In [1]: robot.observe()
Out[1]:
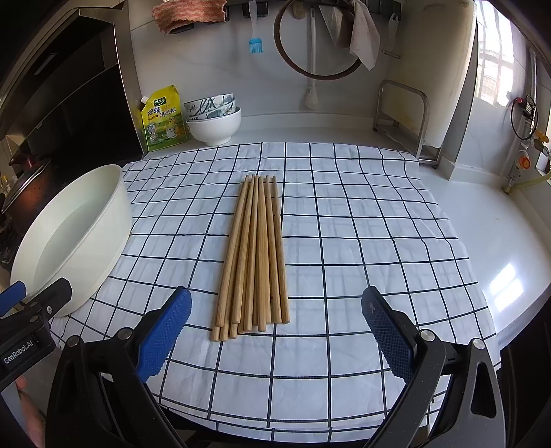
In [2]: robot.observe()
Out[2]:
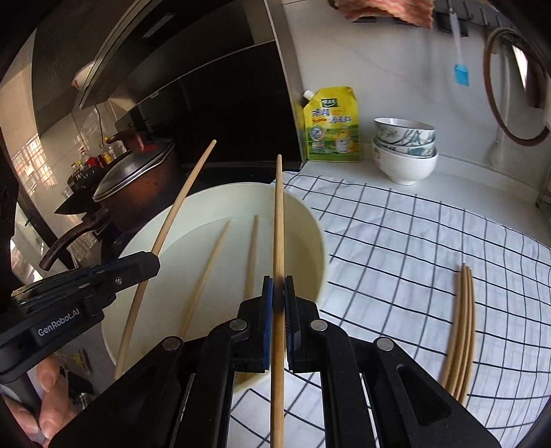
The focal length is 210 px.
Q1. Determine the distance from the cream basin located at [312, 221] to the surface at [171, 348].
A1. Roughly 18.4 centimeters.

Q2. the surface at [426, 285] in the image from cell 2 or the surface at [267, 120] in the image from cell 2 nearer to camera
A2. The surface at [426, 285] in the image from cell 2.

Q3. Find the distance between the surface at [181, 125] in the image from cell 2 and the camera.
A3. Roughly 53.9 centimeters.

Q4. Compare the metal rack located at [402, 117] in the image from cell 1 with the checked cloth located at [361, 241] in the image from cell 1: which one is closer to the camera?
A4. The checked cloth.

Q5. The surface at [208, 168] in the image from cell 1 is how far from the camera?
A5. Roughly 37.5 centimeters.

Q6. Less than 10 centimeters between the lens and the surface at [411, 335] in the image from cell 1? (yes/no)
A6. Yes.

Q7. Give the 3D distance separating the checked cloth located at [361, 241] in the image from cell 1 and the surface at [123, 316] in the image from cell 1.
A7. Roughly 29.3 centimeters.

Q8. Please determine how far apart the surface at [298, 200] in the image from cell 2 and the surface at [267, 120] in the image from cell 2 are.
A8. Roughly 28.1 centimeters.

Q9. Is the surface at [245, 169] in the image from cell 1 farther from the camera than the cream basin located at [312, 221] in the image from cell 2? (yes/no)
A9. Yes.

